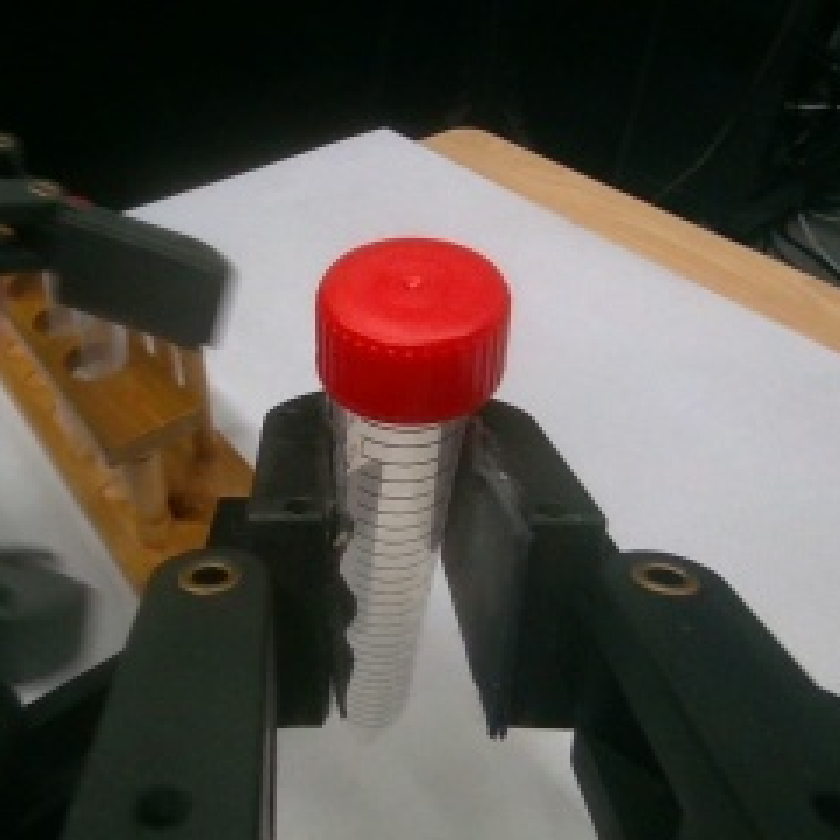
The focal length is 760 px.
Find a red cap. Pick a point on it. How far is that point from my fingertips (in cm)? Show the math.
Where the fingertips would meet: at (377, 463), depth: about 11.2 cm
Red cap: at (411, 327), depth: about 6.5 cm
Ahead = object depth - fingertip depth = 6.5 - 11.2 = -4.7 cm
Right of the fingertips: about -0.1 cm
Down from the fingertips: about -1.4 cm
Distance = sqrt(ahead^2 + right^2 + down^2) = sqrt((-4.7)^2 + (-0.1)^2 + (-1.4)^2) = 4.9 cm
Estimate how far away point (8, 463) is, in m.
0.351
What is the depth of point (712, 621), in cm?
6.2
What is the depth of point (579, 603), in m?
0.073
